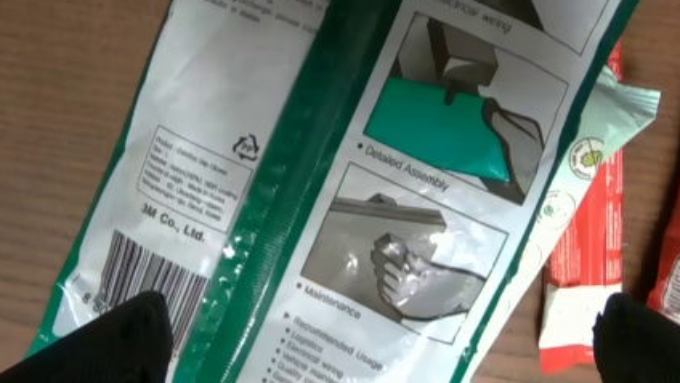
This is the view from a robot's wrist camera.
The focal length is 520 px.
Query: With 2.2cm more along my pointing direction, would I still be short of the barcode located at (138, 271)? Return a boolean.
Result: True
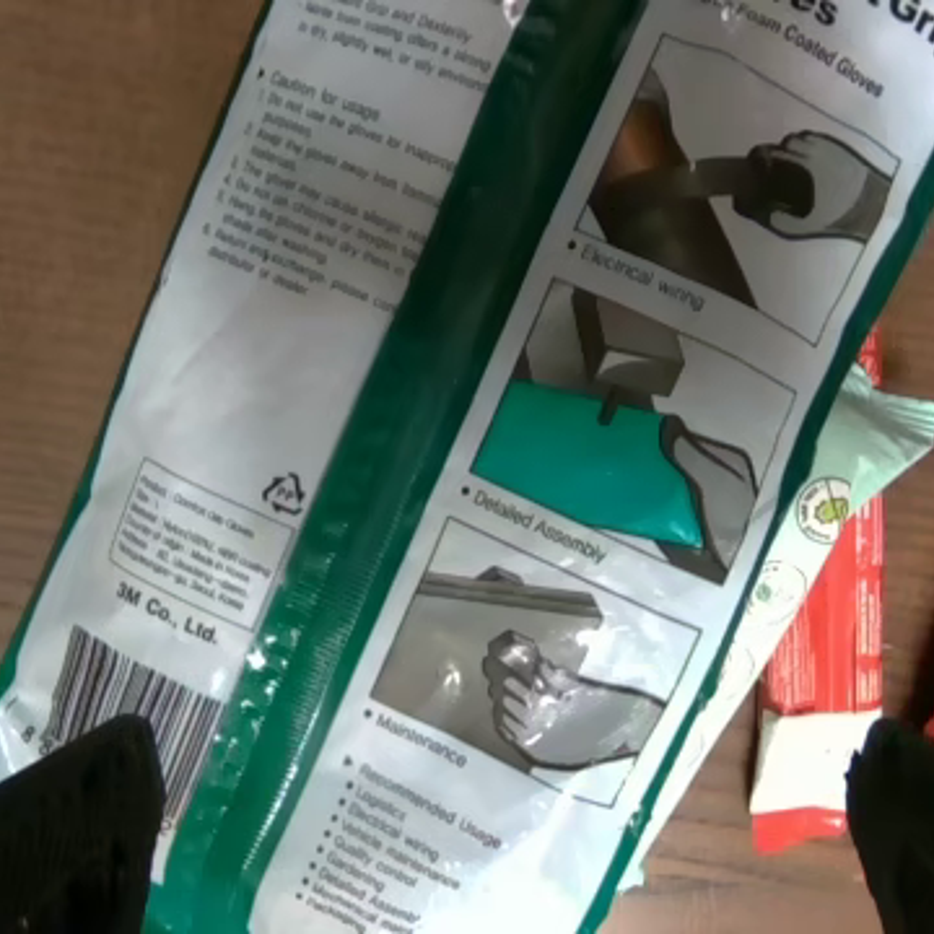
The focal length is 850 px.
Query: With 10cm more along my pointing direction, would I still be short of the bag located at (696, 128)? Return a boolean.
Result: False
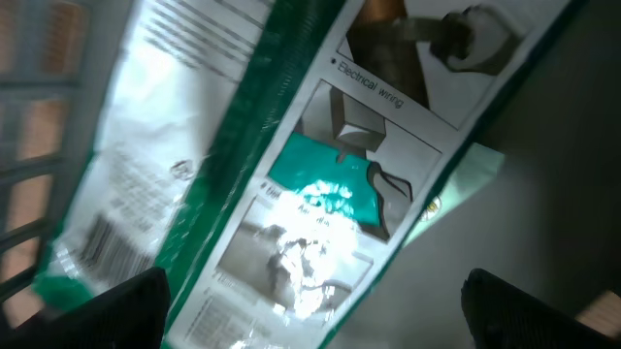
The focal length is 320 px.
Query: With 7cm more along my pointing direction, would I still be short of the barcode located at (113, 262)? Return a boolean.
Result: False
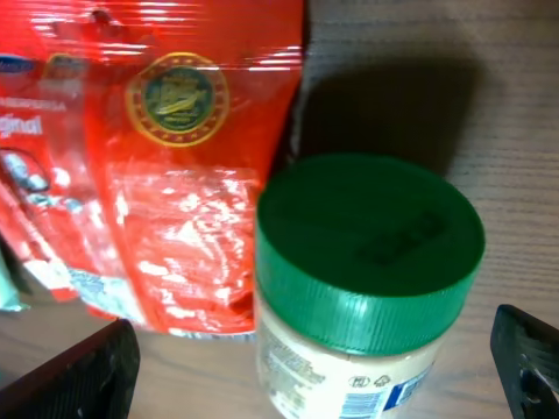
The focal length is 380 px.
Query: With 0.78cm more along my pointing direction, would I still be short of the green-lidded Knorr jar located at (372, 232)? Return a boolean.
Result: True
